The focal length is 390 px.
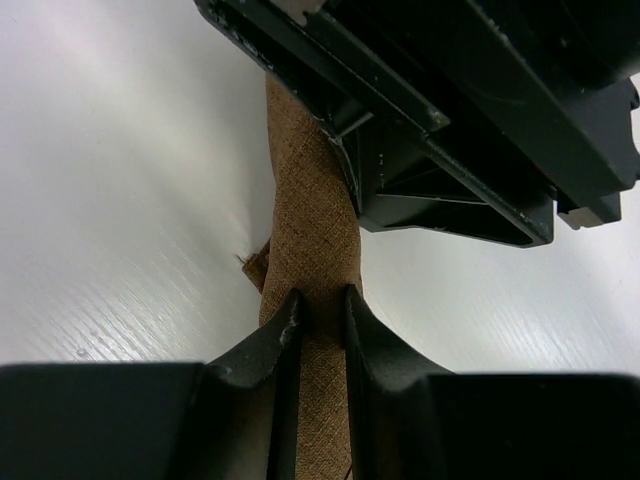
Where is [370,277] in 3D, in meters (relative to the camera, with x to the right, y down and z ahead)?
(0.020, 0.016, 0.177)

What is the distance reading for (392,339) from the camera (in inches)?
3.72

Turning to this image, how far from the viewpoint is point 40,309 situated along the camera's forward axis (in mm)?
138

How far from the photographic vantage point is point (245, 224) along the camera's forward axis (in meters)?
0.16

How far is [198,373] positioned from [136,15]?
154 mm

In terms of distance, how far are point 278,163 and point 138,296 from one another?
0.07 m

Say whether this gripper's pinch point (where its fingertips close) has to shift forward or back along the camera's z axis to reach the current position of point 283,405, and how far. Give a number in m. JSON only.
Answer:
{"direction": "back", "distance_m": 0.076}

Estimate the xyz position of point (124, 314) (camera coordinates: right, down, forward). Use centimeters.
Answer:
(-7.6, 2.7, 14.6)

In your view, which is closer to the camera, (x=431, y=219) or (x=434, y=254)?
(x=431, y=219)

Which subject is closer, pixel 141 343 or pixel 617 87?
pixel 617 87

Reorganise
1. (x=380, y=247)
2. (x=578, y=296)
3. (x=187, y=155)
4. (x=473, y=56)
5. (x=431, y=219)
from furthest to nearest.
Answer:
(x=578, y=296) > (x=380, y=247) > (x=187, y=155) > (x=431, y=219) > (x=473, y=56)

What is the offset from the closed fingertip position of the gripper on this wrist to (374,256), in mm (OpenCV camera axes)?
(24, -12, 28)

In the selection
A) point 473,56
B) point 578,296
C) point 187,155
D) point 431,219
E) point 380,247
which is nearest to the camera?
point 473,56

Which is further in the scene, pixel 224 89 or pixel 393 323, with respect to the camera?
pixel 393 323

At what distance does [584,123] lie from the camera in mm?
66

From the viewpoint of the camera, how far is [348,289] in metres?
0.14

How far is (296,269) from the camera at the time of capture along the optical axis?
137mm

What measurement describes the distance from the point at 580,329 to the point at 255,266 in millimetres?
187

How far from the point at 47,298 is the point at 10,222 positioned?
0.03 metres

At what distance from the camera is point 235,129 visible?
156 millimetres

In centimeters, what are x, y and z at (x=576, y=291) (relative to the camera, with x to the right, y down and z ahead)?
(14.1, 2.8, 21.7)

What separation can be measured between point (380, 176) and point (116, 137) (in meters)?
0.10

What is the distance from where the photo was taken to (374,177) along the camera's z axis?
118 millimetres

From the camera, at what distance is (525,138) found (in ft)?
0.23

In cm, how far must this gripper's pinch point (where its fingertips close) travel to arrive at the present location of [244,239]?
3.8

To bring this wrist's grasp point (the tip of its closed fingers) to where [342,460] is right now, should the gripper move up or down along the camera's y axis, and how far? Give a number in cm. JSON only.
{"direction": "down", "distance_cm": 5.9}

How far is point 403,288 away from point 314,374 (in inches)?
2.61
